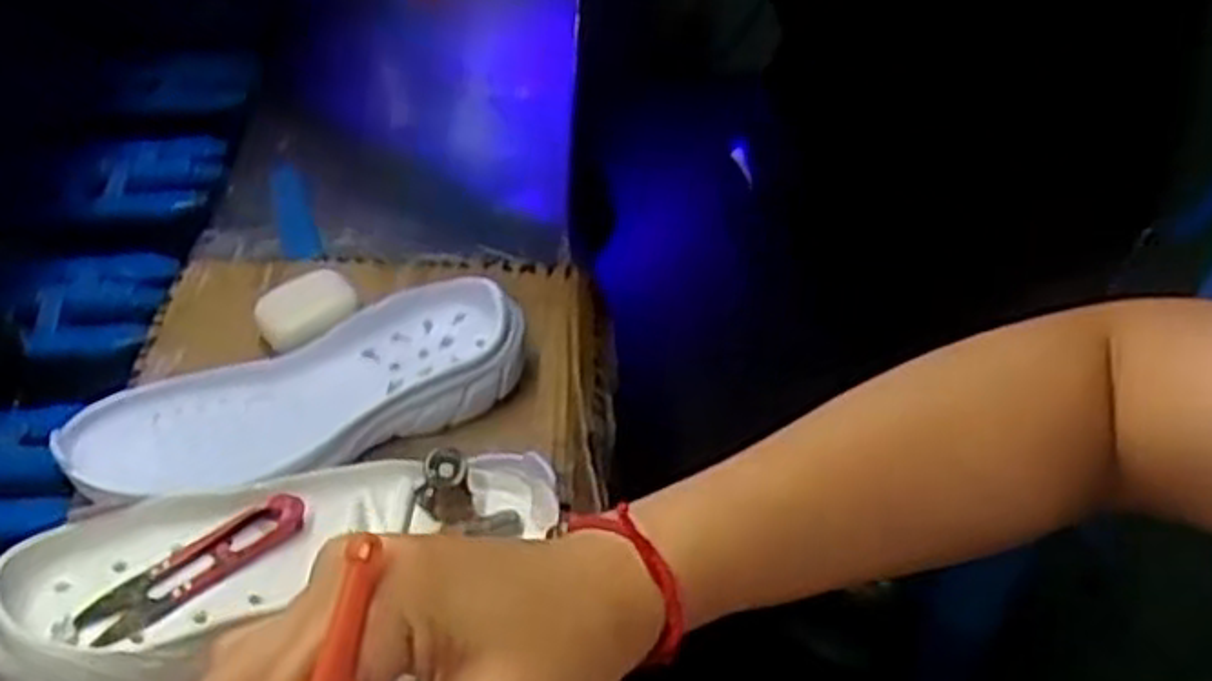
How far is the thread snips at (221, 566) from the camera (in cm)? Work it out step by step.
Edge pixels: (74, 636), (300, 497)
Actual span ≈ 10.9 cm
Apparent span = √((300 − 74)² + (636 − 497)²) = 265 px
Focal length ≈ 1150 px
Depth = focal length × actual span ÷ apparent span = 1150 × 10.9 ÷ 265 = 47.3 cm
